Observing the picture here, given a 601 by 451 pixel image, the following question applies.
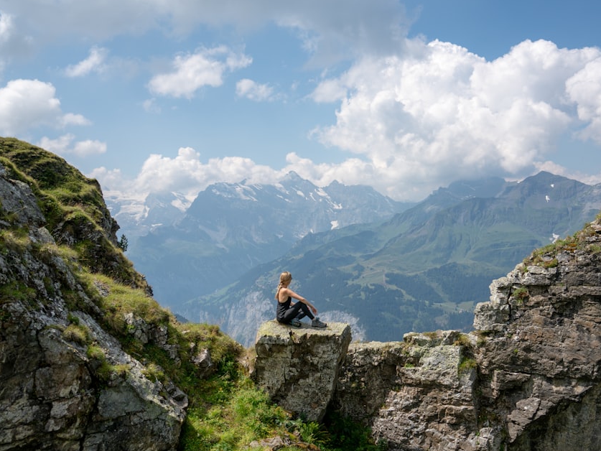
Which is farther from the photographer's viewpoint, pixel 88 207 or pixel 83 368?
pixel 88 207

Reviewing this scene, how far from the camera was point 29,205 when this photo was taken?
16.9 meters

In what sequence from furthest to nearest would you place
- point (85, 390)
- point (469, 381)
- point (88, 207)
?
point (88, 207), point (469, 381), point (85, 390)

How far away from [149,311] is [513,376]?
627 inches

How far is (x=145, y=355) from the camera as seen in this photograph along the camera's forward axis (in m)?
14.7

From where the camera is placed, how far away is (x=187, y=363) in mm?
15792

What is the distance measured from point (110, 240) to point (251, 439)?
15.8 m

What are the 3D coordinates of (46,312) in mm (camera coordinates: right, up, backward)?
(-7435, -2562, -11411)

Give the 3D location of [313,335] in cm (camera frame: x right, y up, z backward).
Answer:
(58, -467, -1595)

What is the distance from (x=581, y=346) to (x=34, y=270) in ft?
67.7

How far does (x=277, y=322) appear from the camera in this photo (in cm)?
1729

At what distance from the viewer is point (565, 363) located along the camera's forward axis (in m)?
15.3

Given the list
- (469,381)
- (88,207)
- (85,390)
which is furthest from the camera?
(88,207)

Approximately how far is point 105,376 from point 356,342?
11.0m

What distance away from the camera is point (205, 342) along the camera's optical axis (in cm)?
1702

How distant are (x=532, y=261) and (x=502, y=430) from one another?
765 centimetres

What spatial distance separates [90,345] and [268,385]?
734 cm

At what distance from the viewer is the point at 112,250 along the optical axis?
68.3ft

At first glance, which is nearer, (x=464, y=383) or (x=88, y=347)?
(x=88, y=347)

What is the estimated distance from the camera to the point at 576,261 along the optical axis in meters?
15.9

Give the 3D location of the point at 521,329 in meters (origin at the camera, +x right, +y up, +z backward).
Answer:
(9.86, -4.62, -16.31)

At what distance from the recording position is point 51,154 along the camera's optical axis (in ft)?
83.1

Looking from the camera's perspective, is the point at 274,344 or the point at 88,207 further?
the point at 88,207
